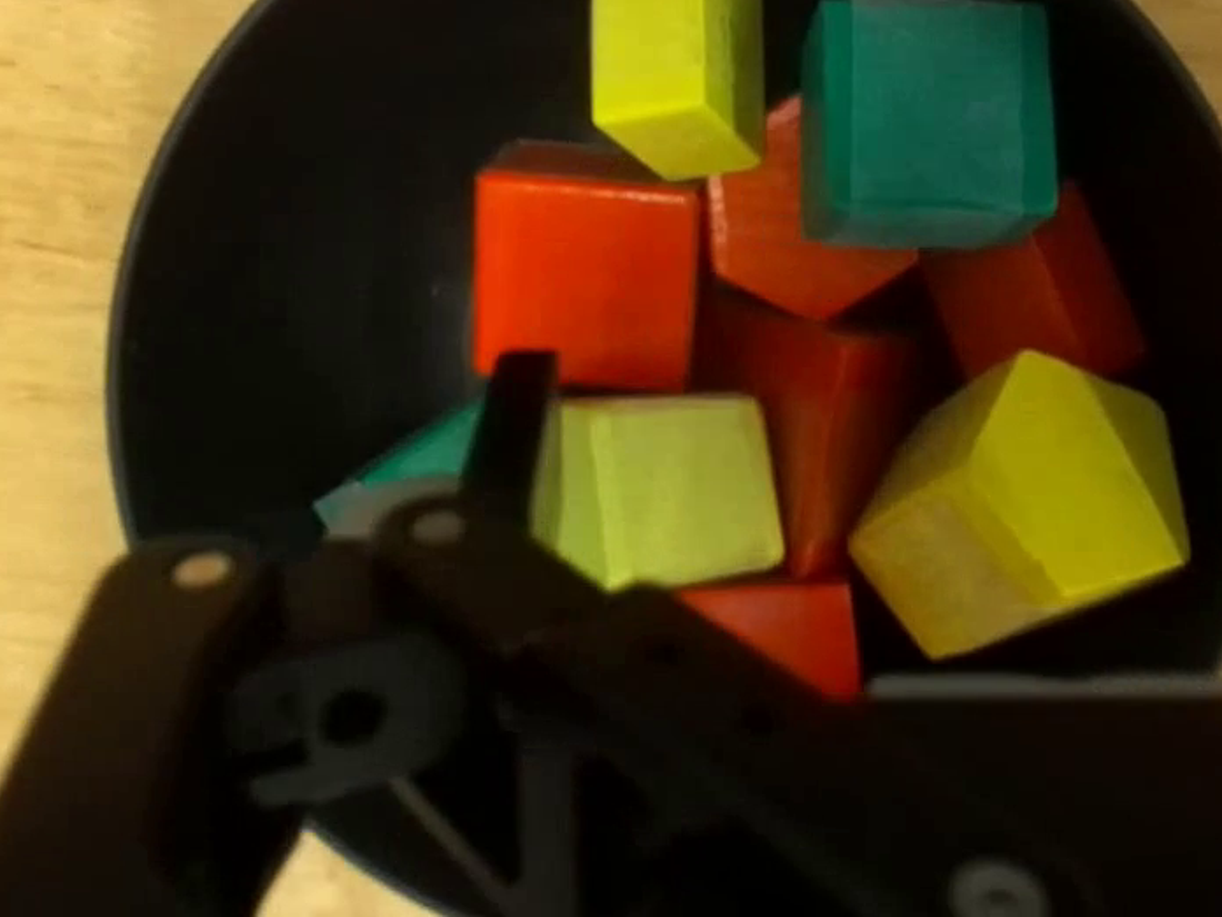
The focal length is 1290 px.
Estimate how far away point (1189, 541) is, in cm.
20.2
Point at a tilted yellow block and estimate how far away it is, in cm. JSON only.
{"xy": [1031, 487], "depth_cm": 19.5}
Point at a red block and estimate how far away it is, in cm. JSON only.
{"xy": [585, 274], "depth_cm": 21.6}
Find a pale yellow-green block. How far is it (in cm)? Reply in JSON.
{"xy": [682, 494], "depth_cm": 20.6}
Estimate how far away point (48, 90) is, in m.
0.252
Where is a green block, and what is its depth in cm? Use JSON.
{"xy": [934, 116], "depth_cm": 19.4}
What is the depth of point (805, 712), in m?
0.084
